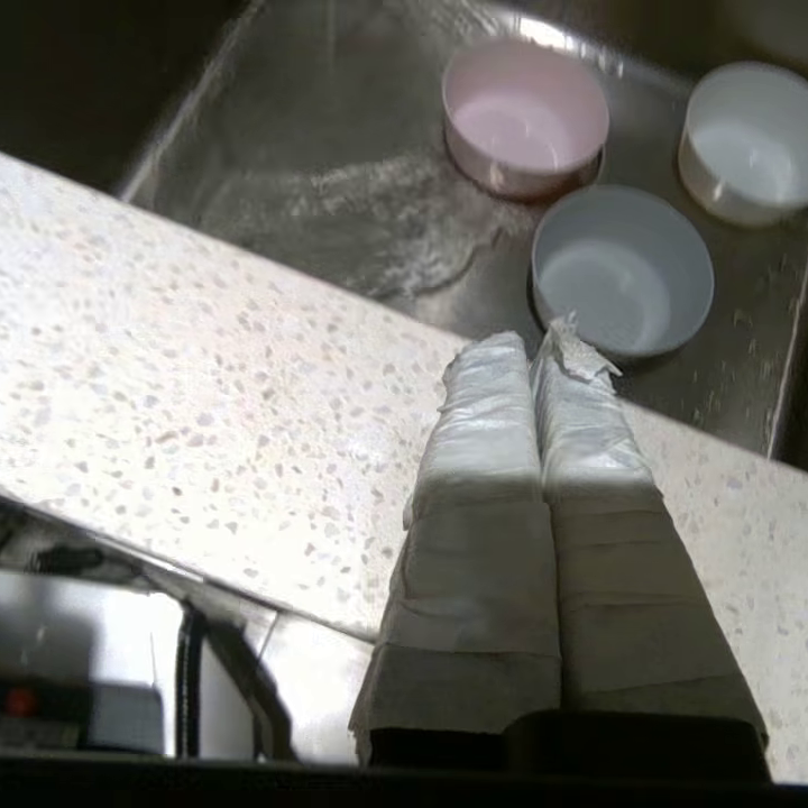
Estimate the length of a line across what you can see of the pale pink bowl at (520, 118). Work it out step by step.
True size ~ 11.6 cm
Edge pixels: (446, 118), (608, 118)
Apparent size = 608 - 446 = 162 px
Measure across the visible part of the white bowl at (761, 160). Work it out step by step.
True size ~ 12.1 cm
Edge pixels: (749, 225), (779, 67)
Apparent size = sqrt((779 - 749)**2 + (225 - 67)**2) = 161 px
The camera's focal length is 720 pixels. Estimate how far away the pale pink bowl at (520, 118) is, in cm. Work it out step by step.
Distance from the camera = focal length * true size / apparent size = 720 * 11.6 / 162 = 51.6 cm
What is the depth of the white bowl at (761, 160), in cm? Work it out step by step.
Distance from the camera = focal length * true size / apparent size = 720 * 12.1 / 161 = 54.1 cm
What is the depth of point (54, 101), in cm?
39.6
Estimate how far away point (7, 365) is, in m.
0.211
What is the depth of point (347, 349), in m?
0.224
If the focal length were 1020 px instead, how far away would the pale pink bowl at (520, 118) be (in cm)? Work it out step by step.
Distance from the camera = focal length * true size / apparent size = 1020 * 11.6 / 162 = 73.0 cm
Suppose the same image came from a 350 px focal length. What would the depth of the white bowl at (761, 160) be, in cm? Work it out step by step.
Distance from the camera = focal length * true size / apparent size = 350 * 12.1 / 161 = 26.3 cm
